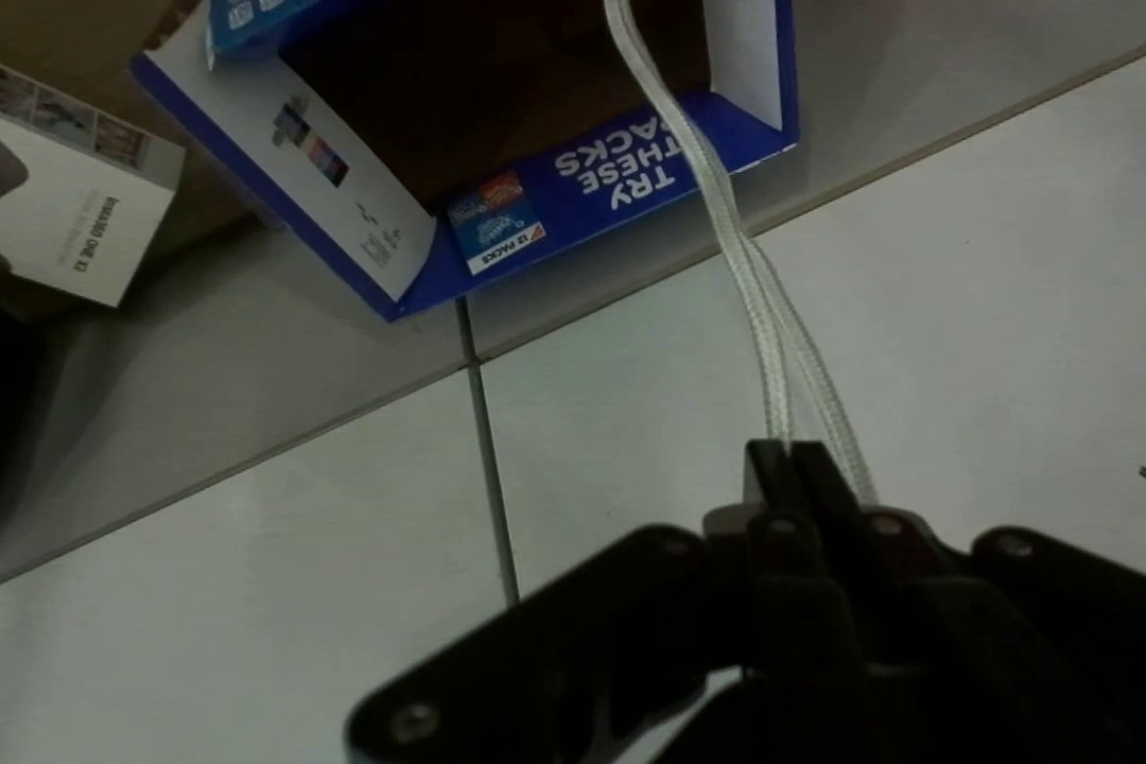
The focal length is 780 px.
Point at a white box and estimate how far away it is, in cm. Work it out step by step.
Location: (83, 211)
Endpoints: (1, 272), (81, 101)
Size in pixels = sqrt((81 - 1)**2 + (272 - 101)**2) = 189 px
Actual size ~ 12.7 cm
Depth = focal length * actual size / size in pixels = 780 * 12.7 / 189 = 52.4 cm
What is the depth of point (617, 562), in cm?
11.5
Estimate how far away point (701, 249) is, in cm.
44.5
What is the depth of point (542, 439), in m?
0.41
